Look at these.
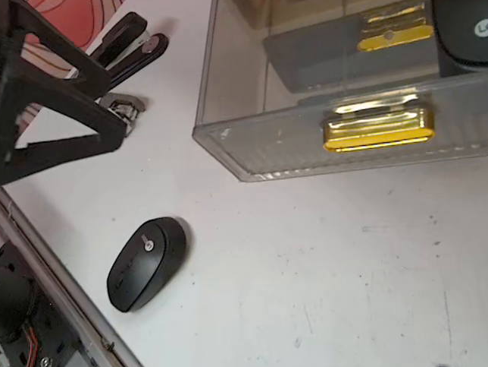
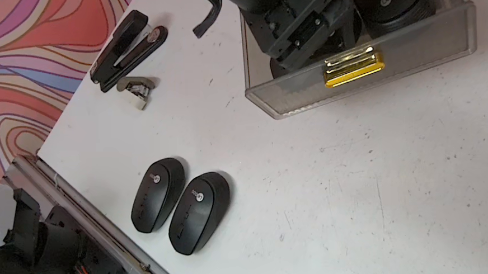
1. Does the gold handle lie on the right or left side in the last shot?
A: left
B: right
B
